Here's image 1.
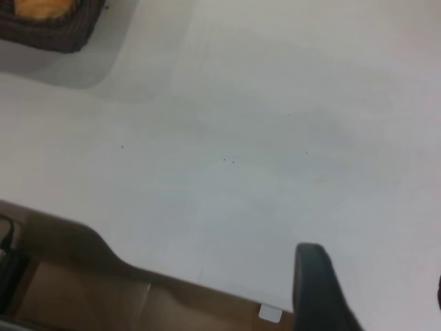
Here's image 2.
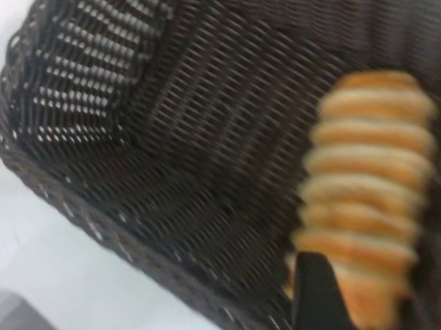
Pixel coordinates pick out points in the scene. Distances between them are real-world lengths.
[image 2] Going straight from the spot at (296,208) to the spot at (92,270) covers 184 millimetres.
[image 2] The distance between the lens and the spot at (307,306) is 95 millimetres.
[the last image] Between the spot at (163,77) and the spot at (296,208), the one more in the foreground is the spot at (296,208).
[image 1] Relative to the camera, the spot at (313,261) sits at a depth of 113 millimetres.
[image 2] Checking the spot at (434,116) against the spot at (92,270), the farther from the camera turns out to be the spot at (92,270).
